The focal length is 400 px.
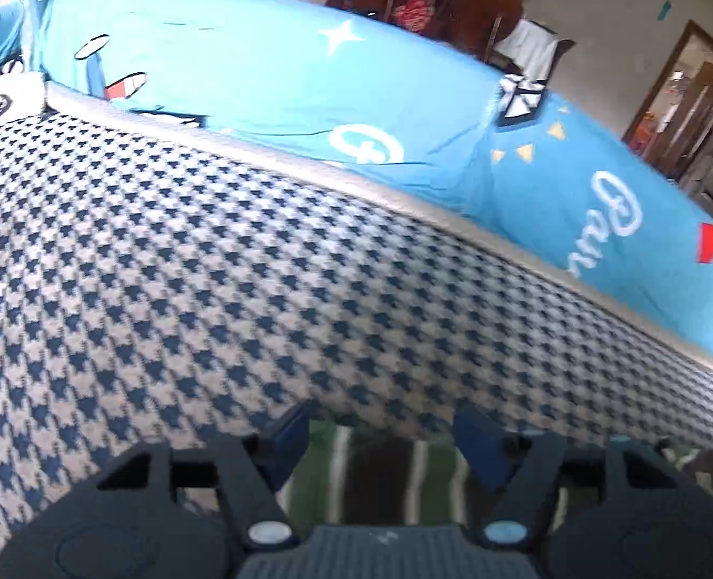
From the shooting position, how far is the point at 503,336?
33.6 centimetres

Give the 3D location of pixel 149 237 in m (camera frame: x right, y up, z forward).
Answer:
(-0.174, 0.046, 0.303)

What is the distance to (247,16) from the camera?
1.250 ft

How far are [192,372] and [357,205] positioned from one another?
9.73 inches

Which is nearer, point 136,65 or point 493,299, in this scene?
point 493,299

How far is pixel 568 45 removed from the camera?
1732 mm

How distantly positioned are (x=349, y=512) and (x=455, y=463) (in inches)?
2.98

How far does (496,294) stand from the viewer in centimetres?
37.3

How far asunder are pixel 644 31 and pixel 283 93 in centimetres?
435.7

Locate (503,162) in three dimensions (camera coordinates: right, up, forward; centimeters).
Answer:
(16.1, 14.4, 41.0)

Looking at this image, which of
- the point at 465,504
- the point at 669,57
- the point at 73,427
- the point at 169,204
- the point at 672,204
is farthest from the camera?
the point at 669,57

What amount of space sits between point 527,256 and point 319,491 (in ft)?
1.166

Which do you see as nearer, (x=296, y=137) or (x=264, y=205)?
(x=264, y=205)

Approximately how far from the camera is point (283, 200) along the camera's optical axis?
0.382 m

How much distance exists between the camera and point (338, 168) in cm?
43.2

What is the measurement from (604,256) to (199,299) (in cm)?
45.5

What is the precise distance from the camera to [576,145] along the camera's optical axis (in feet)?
1.282

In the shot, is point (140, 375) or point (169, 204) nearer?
point (140, 375)

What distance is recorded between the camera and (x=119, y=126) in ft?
1.313

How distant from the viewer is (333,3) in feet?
4.857

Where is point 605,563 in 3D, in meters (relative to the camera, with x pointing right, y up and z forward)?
(0.037, -0.041, 0.041)

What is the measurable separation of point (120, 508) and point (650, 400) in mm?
463

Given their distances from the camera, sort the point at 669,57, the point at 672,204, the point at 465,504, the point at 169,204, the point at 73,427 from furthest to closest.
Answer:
the point at 669,57, the point at 672,204, the point at 169,204, the point at 465,504, the point at 73,427
